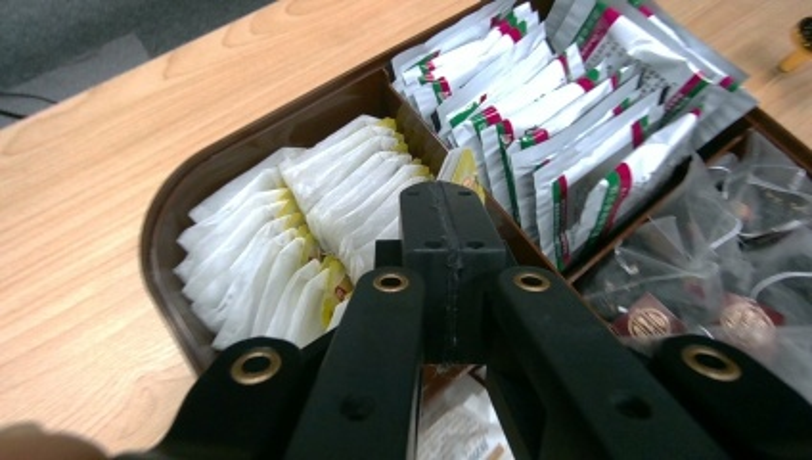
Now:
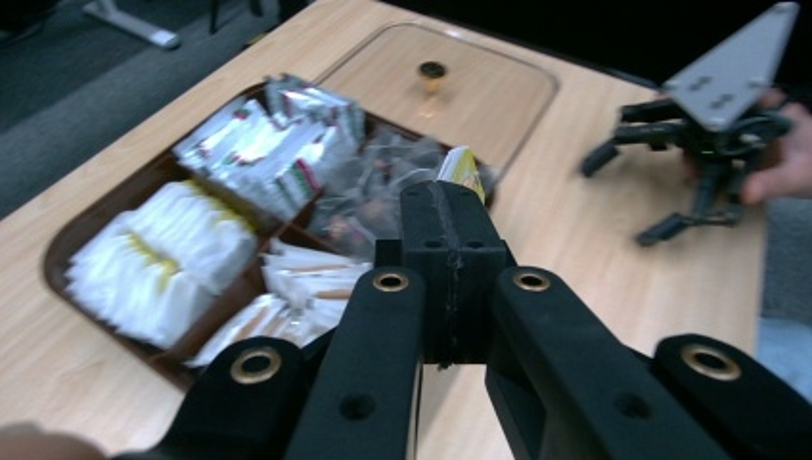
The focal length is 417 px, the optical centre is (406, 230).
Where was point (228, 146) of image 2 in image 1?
[481, 85]
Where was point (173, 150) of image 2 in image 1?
[391, 62]
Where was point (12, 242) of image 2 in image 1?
[115, 120]
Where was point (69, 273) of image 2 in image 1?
[186, 239]
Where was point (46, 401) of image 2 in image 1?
[112, 414]
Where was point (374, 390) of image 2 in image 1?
on the gripper
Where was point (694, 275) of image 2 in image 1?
out of view
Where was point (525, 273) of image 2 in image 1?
on the gripper
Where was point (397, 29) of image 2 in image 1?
out of view
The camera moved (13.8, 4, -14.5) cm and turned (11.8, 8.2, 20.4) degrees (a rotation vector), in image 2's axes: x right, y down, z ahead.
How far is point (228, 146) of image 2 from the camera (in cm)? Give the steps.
Same point in image 1: (481, 85)
Lens distortion: small
Corrected for the turn = (481, 85) rotated by (-11.8, -8.2, -20.4) degrees = (382, 170)
Shift in x = 382 - 228 = 154 px
Pixels from centre = 382 - 406 = -24 px
Depth = (focal length * move right - pixels from centre * move ahead) / shift = (417 * 13.8 - (-24) * (-14.5)) / 154 = (5754.6 - 348) / 154 = 5406.6 / 154 = 35.1 cm
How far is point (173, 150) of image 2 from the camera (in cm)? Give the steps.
Same point in image 1: (391, 62)
Lens distortion: small
Corrected for the turn = (391, 62) rotated by (-11.8, -8.2, -20.4) degrees = (293, 176)
Shift in x = 293 - 173 = 120 px
Pixels from centre = 293 - 406 = -113 px
Depth = (focal length * move right - pixels from centre * move ahead) / shift = (417 * 13.8 - (-113) * (-14.5)) / 120 = (5754.6 - 1638.5) / 120 = 4116.1 / 120 = 34.3 cm
